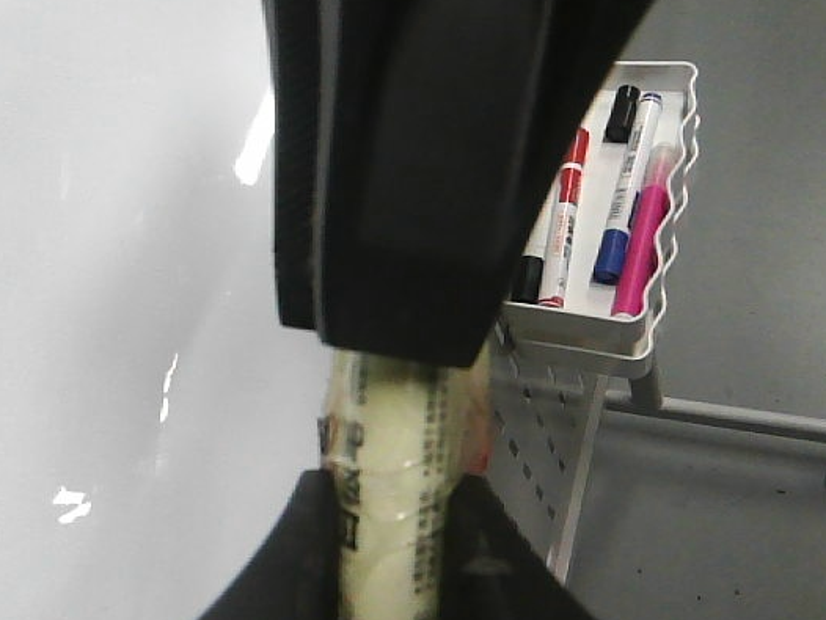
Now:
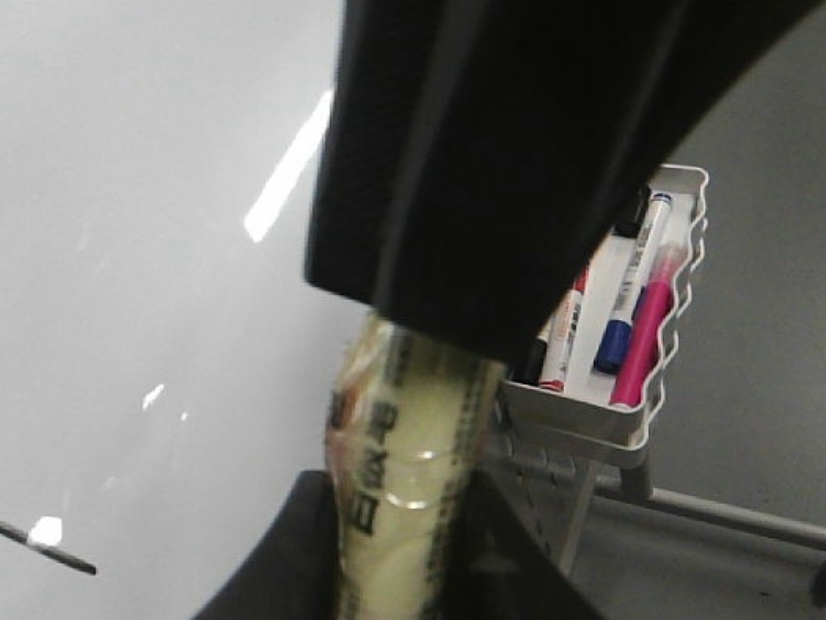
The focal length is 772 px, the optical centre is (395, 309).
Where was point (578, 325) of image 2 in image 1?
[574, 238]
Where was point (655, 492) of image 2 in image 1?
[666, 400]
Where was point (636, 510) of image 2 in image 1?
[648, 421]
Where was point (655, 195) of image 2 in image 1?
[644, 95]
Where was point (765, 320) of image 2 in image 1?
[767, 220]
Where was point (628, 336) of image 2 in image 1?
[626, 244]
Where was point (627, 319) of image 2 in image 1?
[623, 227]
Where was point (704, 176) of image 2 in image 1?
[692, 70]
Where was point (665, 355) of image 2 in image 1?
[664, 261]
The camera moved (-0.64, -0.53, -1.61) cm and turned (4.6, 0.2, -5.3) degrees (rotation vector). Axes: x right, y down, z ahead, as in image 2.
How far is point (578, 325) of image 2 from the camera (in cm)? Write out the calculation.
Match in image 1: (574, 238)
Lens distortion: small
Without the rotation = (574, 238) rotated by (-4.6, -0.2, 5.3) degrees = (573, 317)
Parallax in y = 317 - 325 = -8 px, too small to triangulate
Estimated depth ~ 46.9 cm
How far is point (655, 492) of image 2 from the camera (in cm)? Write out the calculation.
Match in image 1: (666, 400)
Lens distortion: small
Without the rotation = (666, 400) rotated by (-4.6, -0.2, 5.3) degrees = (654, 488)
Parallax in y = 488 - 492 = -4 px, too small to triangulate
Estimated depth ~ 104.5 cm
